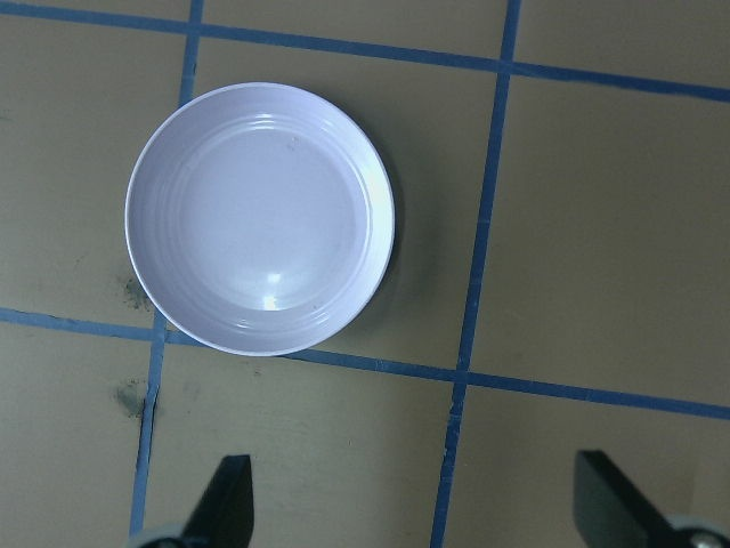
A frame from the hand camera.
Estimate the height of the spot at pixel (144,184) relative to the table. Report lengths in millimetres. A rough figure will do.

approximately 20 mm

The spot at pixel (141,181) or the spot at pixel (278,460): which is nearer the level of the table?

the spot at pixel (278,460)

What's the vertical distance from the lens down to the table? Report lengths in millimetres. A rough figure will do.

approximately 413 mm

